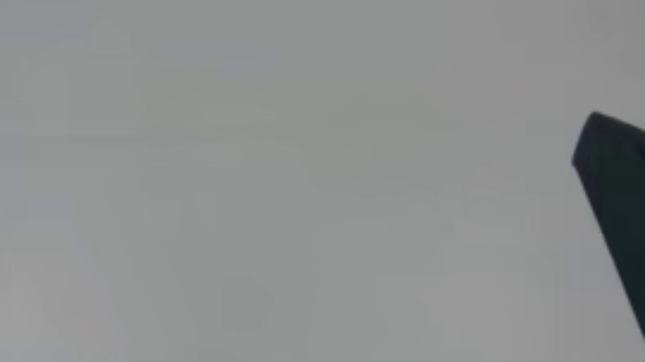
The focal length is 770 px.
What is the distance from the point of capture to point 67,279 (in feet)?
0.893

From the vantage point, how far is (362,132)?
1.129 feet

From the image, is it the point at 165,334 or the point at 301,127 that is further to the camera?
the point at 301,127

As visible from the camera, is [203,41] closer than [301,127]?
No

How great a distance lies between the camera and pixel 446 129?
35.0cm

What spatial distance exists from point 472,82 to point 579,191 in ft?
0.254

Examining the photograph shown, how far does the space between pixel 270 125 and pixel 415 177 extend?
67 millimetres

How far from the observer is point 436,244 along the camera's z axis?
301 mm

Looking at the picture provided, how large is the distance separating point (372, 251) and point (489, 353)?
55 mm

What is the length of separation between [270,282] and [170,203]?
5.5cm

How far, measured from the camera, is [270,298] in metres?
0.275

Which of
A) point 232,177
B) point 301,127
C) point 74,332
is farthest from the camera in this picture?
point 301,127

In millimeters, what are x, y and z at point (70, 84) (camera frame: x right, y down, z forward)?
(-120, -46, 353)

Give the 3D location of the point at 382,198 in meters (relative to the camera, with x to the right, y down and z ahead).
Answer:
(0.022, 0.007, 0.316)

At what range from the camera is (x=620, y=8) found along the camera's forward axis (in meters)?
0.432

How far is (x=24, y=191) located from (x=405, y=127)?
167mm

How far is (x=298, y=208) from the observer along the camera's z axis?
0.308 meters

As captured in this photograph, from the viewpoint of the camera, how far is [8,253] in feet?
0.911

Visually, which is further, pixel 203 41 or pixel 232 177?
pixel 203 41

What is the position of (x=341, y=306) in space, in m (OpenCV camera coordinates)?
(0.006, 0.044, 0.276)

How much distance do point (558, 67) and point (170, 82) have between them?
18.7cm

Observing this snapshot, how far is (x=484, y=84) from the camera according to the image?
1.230ft

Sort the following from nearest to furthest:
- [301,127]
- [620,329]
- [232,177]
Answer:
[620,329] < [232,177] < [301,127]
